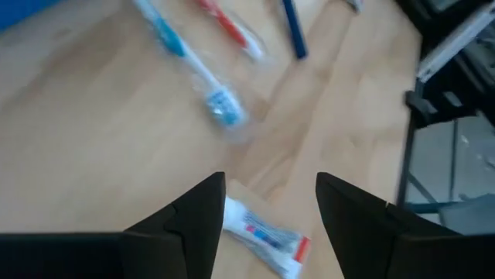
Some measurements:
gap fingertips the white mini tube: 0.09 meters
